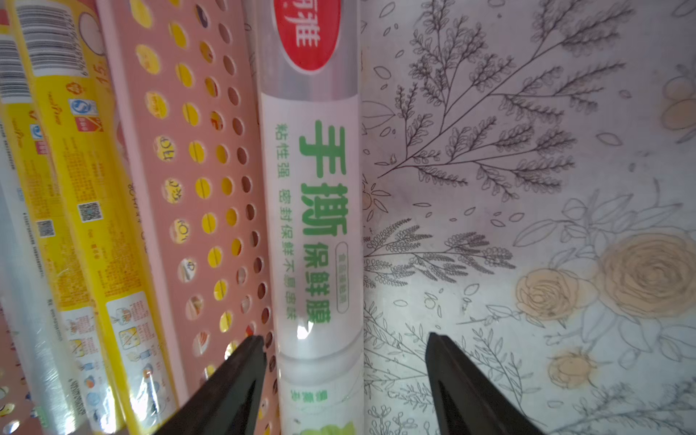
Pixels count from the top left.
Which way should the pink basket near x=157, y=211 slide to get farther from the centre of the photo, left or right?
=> Left
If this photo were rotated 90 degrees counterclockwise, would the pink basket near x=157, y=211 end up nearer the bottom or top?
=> Bottom
